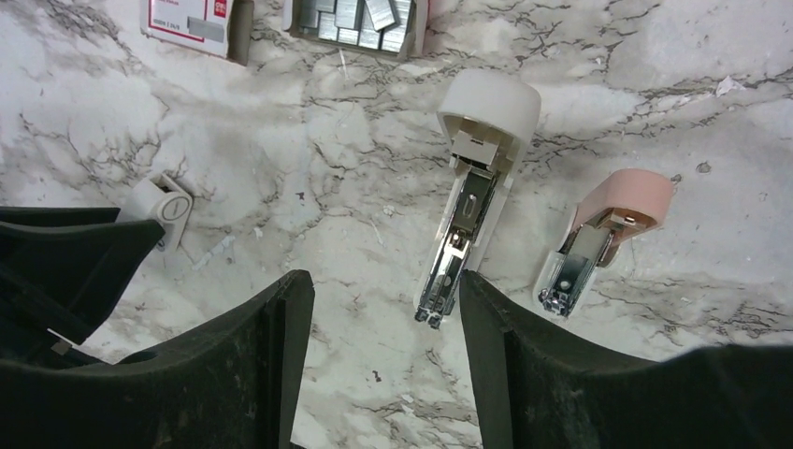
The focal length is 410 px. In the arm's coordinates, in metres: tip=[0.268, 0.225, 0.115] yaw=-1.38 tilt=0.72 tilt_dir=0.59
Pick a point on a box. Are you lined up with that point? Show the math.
Box: pixel (208, 25)
Spot straight below the gripper: (433, 233)
Offset right in the image ≈ -0.140 m
Offset up in the image ≈ 0.118 m
Image right, in the arm's axes = (cos(yaw), sin(yaw)) = (cos(-1.38), sin(-1.38)) = (0.190, -0.982)
Image up, in the arm's axes = (-sin(yaw), cos(yaw)) = (0.982, 0.190)
Move = offset right × image right + offset up × image up = -0.140 × (0.190, -0.982) + 0.118 × (0.982, 0.190) = (0.089, 0.160) m
Goal = tip + move = (0.268, 0.225) + (0.089, 0.160) = (0.357, 0.385) m
Length of the move = √(0.089² + 0.160²) = 0.183 m
Lined up (within 0.02 m)? 0.183 ≥ 0.02, so no
